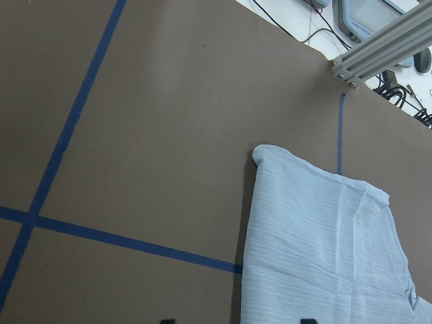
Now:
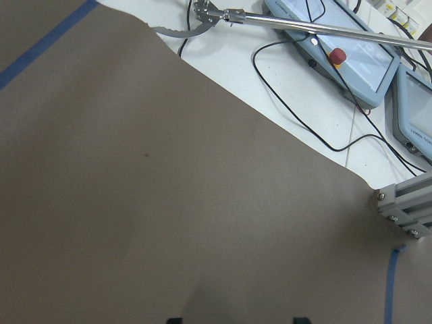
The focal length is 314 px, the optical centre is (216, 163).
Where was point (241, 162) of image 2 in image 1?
[253, 47]
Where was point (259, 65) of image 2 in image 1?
out of view
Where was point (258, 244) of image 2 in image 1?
[270, 92]
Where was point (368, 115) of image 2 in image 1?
[320, 13]
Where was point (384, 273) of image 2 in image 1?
[337, 107]
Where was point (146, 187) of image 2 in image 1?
[209, 63]
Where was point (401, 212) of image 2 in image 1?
[345, 70]
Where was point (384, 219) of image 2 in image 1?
[336, 77]
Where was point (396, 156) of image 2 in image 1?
[341, 43]
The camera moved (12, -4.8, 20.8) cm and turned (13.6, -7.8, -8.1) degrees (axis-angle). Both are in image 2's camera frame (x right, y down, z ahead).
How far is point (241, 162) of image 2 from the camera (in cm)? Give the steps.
In image 1: (253, 47)
Lens distortion: small
With the camera's turn undone = (253, 47) rotated by (-13.6, 7.8, 8.1) degrees = (305, 133)
Parallax in x = 305 - 241 = 64 px
Pixels from centre = 305 - 216 = 89 px
Depth = (focal length * move right - pixels from centre * move ahead) / parallax = (314 * 12 - 89 * 20.8) / 64 = (3768 - 1851.2) / 64 = 1916.8 / 64 = 29.9 cm
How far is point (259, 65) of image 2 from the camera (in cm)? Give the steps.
In image 1: out of view, so can't triangulate
Depth by eye ≈ 53.8 cm
